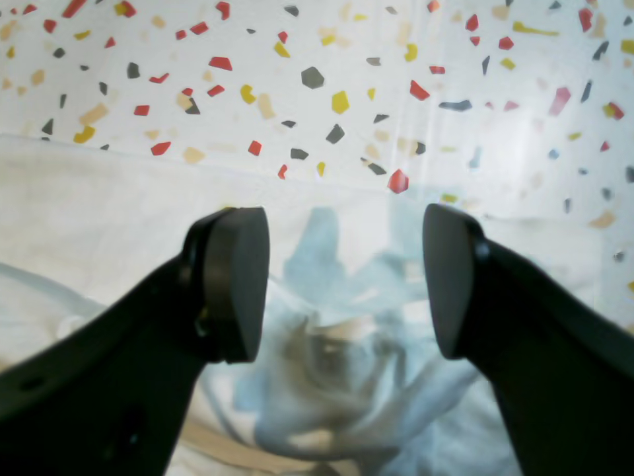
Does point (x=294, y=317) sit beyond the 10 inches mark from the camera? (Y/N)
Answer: N
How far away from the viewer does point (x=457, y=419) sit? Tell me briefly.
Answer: About 7.1 inches.
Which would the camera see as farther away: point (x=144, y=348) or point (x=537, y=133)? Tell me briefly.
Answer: Probably point (x=537, y=133).
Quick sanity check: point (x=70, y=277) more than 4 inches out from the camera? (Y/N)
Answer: Y
